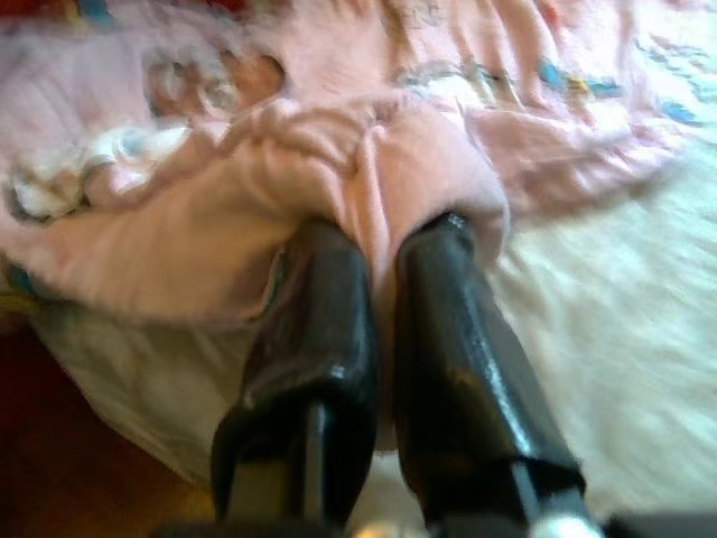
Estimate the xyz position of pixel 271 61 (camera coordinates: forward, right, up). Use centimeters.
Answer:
(56.8, -10.5, 26.1)

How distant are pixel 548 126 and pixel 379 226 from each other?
0.53m

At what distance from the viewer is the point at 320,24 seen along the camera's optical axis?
0.63m

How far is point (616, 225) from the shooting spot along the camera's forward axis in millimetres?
492

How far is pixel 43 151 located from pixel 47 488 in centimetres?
78.0

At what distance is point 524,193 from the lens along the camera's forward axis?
0.50 metres

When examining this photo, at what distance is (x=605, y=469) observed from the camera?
0.35 meters

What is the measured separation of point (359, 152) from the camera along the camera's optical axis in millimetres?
93

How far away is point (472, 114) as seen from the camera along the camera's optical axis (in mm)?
520

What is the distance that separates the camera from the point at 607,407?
0.38 meters

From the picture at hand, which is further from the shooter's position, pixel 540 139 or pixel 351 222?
pixel 540 139

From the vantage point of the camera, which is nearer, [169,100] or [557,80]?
[169,100]

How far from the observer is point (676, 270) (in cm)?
46.4

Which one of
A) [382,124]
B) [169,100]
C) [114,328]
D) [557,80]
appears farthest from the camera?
[557,80]

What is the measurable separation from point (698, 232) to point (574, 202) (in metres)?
0.14

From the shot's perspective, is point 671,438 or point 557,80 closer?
point 671,438

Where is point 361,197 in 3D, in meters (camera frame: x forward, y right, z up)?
(0.082, 0.001, 0.012)

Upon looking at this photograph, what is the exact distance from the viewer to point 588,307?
1.408 feet

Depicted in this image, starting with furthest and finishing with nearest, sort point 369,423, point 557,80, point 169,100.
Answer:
point 557,80
point 169,100
point 369,423

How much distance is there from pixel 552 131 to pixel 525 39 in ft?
0.67

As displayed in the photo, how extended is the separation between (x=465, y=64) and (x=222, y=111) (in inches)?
12.48

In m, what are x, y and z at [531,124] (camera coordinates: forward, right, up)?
(0.528, 0.213, 0.167)

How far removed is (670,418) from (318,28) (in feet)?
2.01
